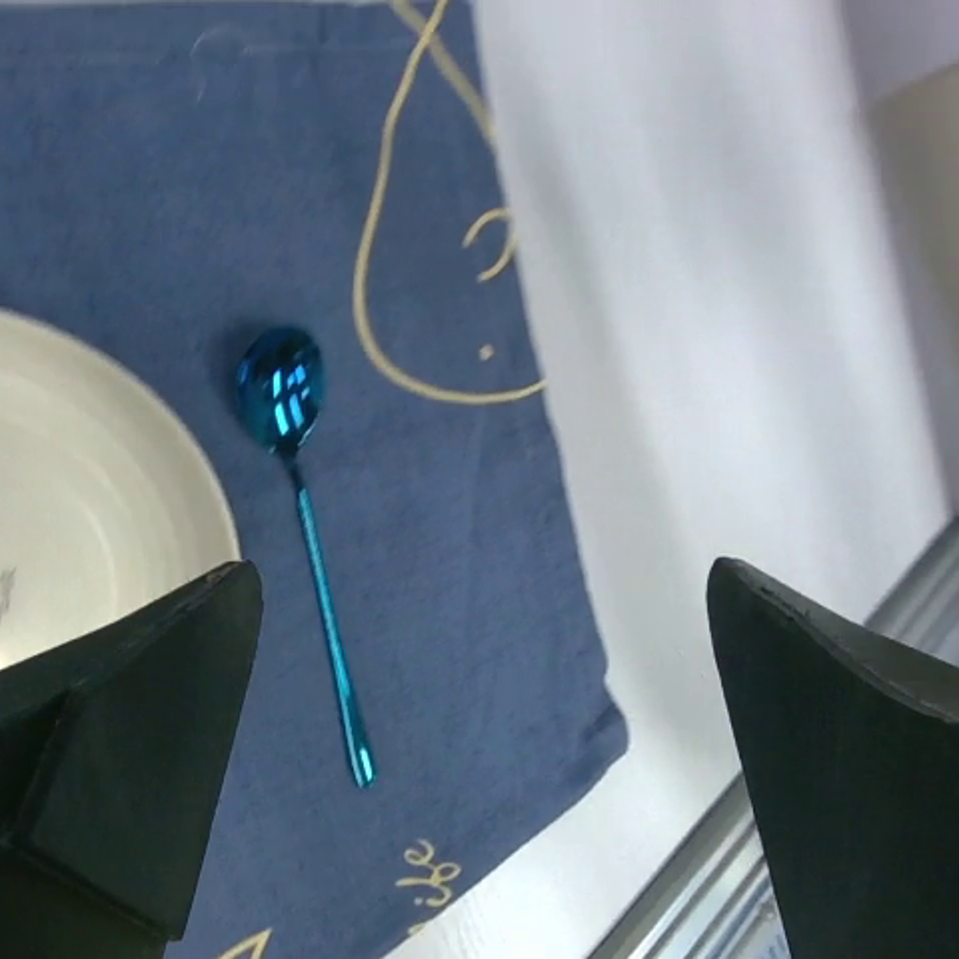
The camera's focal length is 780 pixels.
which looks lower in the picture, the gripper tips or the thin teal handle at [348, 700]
the thin teal handle at [348, 700]

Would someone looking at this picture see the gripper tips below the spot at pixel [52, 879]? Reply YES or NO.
NO

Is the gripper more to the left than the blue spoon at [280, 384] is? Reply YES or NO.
NO

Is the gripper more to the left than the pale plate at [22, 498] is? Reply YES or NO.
NO

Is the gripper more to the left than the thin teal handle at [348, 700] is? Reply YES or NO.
NO

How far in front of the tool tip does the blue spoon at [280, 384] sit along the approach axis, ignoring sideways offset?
roughly 14.5 cm

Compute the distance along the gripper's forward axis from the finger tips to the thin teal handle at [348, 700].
roughly 6.8 cm

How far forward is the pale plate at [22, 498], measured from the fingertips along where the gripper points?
roughly 8.6 cm

